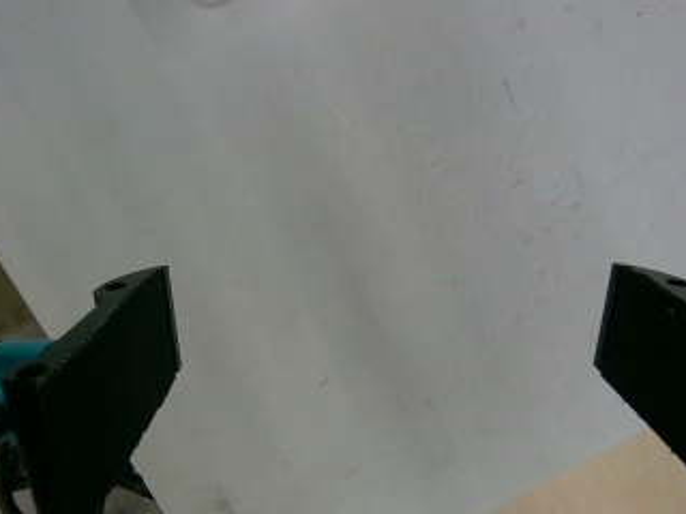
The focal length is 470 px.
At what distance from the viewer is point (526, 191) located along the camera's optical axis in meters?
0.215

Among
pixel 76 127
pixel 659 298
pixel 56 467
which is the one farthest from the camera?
pixel 76 127

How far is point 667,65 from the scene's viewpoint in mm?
213

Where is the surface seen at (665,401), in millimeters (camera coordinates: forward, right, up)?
(82, 57, -25)

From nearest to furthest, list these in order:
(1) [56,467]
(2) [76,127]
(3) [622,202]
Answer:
(1) [56,467] → (2) [76,127] → (3) [622,202]

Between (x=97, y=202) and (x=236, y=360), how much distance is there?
0.308ft

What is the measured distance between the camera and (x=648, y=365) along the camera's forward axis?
0.086m

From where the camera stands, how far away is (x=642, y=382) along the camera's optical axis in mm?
88

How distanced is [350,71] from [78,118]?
4.70 inches

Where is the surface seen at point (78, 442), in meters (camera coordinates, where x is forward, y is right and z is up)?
(0.066, -0.038, -0.027)

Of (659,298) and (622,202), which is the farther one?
(622,202)

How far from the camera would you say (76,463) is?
0.214ft

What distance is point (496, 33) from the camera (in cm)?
20.6

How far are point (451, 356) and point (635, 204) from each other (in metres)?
0.112

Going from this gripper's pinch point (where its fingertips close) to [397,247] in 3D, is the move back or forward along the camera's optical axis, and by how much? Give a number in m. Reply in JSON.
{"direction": "forward", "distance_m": 0.101}

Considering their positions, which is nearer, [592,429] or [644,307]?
[644,307]

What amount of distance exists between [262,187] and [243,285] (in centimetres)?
4.5

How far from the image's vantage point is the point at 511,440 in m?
0.230

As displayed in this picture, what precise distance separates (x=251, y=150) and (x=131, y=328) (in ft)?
0.444

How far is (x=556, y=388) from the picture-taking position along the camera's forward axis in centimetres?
22.8

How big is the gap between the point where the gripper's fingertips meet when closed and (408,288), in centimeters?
10.7

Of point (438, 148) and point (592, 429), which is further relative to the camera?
point (592, 429)

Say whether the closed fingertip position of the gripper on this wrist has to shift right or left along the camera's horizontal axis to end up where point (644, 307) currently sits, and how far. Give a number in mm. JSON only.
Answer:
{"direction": "right", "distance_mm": 49}

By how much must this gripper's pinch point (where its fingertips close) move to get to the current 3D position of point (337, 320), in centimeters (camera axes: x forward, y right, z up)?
(10.4, -1.0, -2.3)

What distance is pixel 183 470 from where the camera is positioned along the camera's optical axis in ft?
0.719

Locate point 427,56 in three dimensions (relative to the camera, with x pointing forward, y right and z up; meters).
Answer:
(0.205, 0.037, 0.088)

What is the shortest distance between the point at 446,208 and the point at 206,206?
4.25 inches
